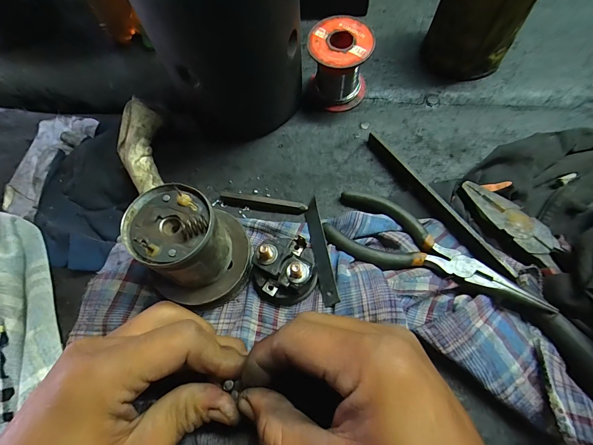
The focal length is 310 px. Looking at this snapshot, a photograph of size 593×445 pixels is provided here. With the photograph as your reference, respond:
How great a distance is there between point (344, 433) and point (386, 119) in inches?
9.71

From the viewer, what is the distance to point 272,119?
272mm

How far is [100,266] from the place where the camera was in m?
0.24

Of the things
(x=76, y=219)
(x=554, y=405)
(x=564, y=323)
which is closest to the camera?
(x=554, y=405)

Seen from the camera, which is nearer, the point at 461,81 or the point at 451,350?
the point at 451,350

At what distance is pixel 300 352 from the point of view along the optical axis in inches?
5.55

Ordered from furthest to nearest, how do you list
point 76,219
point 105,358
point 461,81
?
point 461,81, point 76,219, point 105,358

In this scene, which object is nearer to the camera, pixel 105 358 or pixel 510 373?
pixel 105 358

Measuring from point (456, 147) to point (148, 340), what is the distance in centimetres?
27.2

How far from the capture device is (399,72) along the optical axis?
0.997 ft

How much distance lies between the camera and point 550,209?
9.30 inches

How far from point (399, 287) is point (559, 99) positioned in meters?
0.25

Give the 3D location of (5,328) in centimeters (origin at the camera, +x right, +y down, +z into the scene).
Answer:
(-19.3, 7.0, 20.6)

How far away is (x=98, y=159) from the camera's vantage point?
252mm

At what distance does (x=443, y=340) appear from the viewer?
195mm

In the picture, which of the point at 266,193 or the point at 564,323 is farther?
the point at 266,193

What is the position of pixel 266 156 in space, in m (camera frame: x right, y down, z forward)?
(-0.027, -0.059, 0.276)

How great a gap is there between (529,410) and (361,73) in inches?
11.35

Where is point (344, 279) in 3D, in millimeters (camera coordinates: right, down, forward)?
(32, 39, 211)

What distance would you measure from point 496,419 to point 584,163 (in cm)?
21.2

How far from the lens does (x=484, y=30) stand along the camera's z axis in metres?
0.25

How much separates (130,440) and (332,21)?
12.20 inches

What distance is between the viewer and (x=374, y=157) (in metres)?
0.27
